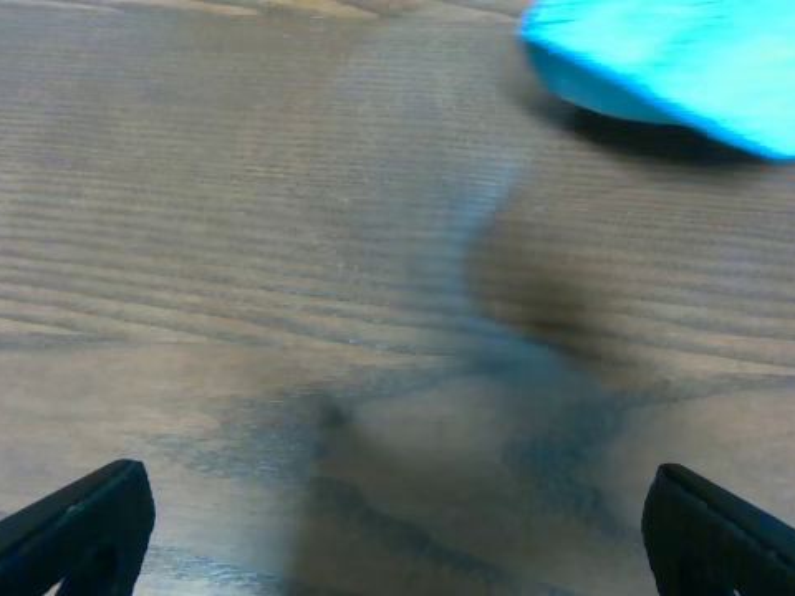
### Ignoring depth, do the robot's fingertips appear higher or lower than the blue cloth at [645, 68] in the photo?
The robot's fingertips are lower in the photo.

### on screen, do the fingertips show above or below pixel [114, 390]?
In the camera image, the fingertips are below pixel [114, 390].

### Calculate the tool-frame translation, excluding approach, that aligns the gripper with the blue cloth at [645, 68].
Shift 0.085 m to the right and 0.063 m up.

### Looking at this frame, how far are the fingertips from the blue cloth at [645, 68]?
It's 0.164 m.

